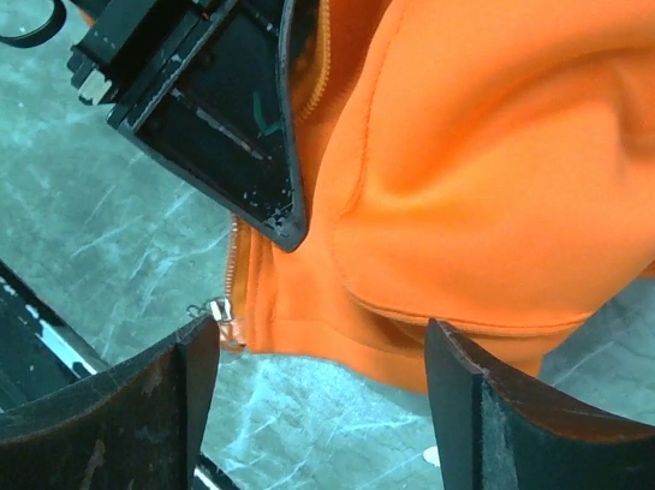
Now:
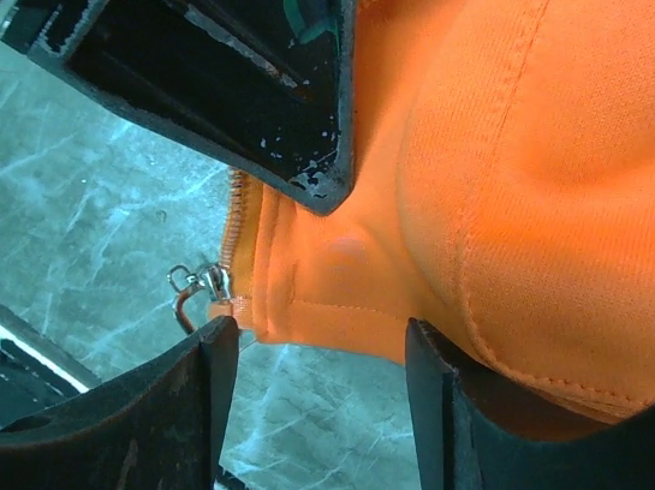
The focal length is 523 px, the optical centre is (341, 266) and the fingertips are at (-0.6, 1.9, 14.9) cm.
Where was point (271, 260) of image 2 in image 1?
[258, 289]
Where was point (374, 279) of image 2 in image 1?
[321, 298]
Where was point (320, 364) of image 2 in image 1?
[291, 369]
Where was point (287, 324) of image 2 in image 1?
[270, 338]
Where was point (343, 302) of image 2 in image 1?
[304, 317]
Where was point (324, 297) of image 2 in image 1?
[293, 315]
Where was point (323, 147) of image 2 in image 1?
[283, 200]
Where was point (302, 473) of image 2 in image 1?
[276, 468]
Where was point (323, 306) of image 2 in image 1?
[293, 322]
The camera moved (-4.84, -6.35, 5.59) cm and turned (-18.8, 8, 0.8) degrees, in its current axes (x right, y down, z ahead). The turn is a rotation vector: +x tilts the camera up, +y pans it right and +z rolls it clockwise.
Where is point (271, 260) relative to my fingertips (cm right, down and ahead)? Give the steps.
Same point in image 1: (258, 289)
Lens distortion: small
Without the rotation = (258, 289) rotated by (18.8, -8, -0.8) degrees = (174, 113)
Parallax in y = 113 - 260 = -147 px
Pixels from centre = 113 - 266 = -153 px
Depth = (focal length * move down - pixels from centre * move ahead) / parallax = (523 * (-6.35) - (-153) * 5.59) / (-147) = (-3321.05 - (-855.27)) / (-147) = -2465.78 / (-147) = 16.8 cm
Right of the camera = (x - centre x) * depth / focal length = (271 - 341) * 16.8 / 523 = -2.2 cm
Down from the camera = (y - centre y) * depth / focal length = (260 - 266) * 16.8 / 523 = -0.2 cm
Offset = (right, down, depth) - fingertips = (-2.2, -0.2, 16.8) - (-0.6, 1.9, 14.9) = (-1.6, -2.1, 1.9) cm
Between the fingers? no
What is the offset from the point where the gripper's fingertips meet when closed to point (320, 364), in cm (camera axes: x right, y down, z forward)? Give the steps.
Same point in image 1: (291, 369)
Lens distortion: small
Without the rotation = (291, 369) rotated by (18.8, -8, -0.8) degrees = (216, 197)
Parallax in y = 197 - 364 = -167 px
Pixels from centre = 197 - 266 = -69 px
Depth = (focal length * move down - pixels from centre * move ahead) / parallax = (523 * (-6.35) - (-69) * 5.59) / (-167) = (-3321.05 - (-385.71)) / (-167) = -2935.34 / (-167) = 17.6 cm
Right of the camera = (x - centre x) * depth / focal length = (320 - 341) * 17.6 / 523 = -0.7 cm
Down from the camera = (y - centre y) * depth / focal length = (364 - 266) * 17.6 / 523 = 3.3 cm
Offset = (right, down, depth) - fingertips = (-0.7, 3.3, 17.6) - (-0.6, 1.9, 14.9) = (-0.1, 1.4, 2.7) cm
Between the fingers? no
